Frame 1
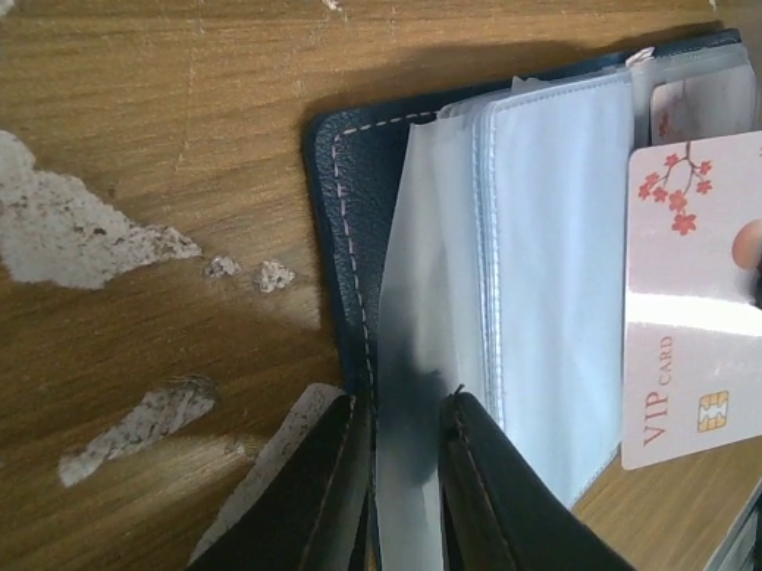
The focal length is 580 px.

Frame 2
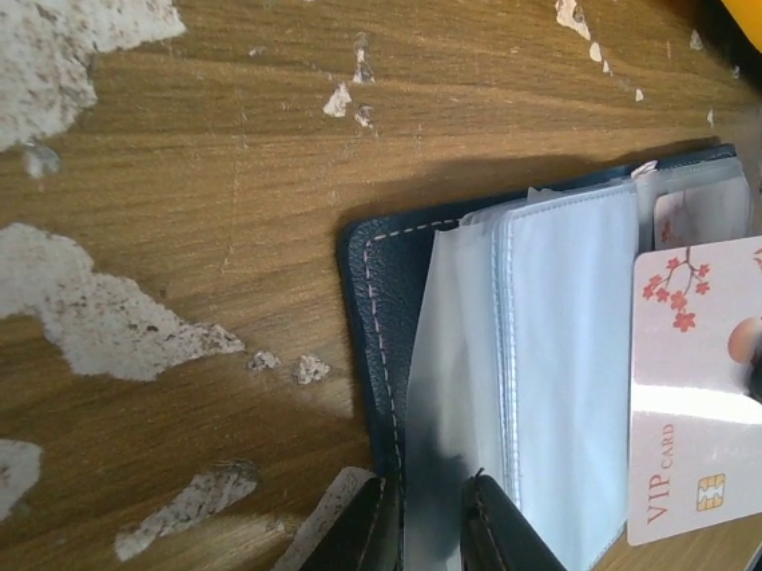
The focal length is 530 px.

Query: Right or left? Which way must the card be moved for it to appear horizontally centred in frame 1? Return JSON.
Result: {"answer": "left"}
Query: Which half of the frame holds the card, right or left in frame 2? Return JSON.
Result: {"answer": "right"}
